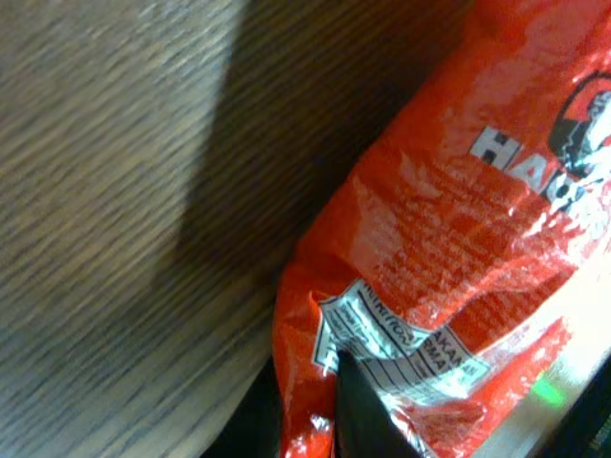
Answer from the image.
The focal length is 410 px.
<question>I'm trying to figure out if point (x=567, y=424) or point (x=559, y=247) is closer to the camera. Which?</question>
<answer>Point (x=559, y=247).</answer>
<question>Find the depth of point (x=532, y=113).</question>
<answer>70 millimeters.</answer>
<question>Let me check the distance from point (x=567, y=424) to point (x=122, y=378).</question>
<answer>378 millimeters.</answer>
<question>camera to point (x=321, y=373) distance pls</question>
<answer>76 millimeters.</answer>
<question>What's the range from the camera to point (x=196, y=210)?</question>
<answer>84 millimeters.</answer>
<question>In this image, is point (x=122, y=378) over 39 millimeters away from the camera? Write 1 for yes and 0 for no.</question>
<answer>1</answer>
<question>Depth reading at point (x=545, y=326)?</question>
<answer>83 millimeters.</answer>
